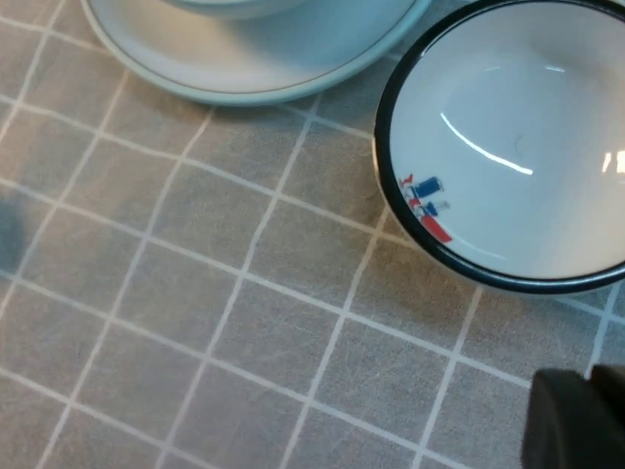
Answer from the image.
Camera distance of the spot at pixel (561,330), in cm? 26.8 centimeters
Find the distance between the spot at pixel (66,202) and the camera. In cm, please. 32.6 centimeters
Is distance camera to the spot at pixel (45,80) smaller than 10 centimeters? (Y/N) N
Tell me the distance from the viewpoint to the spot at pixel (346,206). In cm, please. 29.8 centimeters
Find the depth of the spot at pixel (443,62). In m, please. 0.260 meters
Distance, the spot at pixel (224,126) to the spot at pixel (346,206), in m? 0.071 meters
